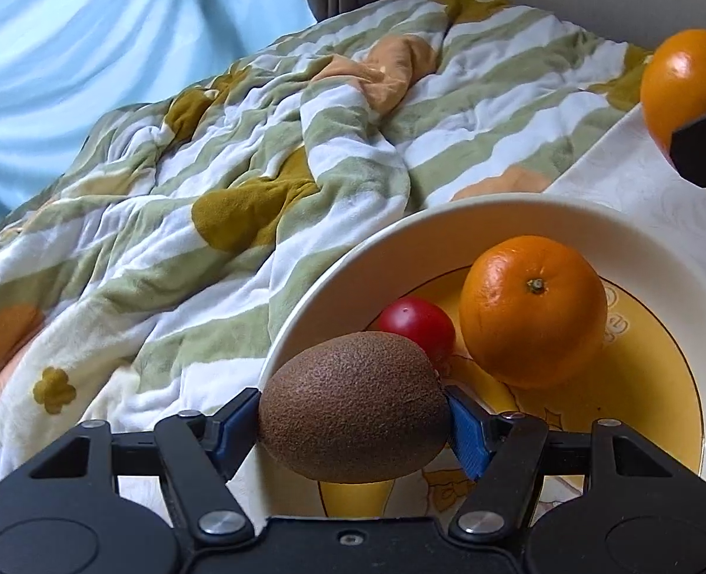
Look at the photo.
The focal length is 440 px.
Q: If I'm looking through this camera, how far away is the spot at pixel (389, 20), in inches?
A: 33.0 inches
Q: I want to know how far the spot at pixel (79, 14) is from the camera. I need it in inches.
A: 33.5 inches
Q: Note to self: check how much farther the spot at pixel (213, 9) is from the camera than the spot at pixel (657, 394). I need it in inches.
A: 35.4 inches
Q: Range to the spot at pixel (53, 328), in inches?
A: 20.0 inches
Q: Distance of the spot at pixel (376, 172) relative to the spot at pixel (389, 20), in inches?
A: 22.9 inches
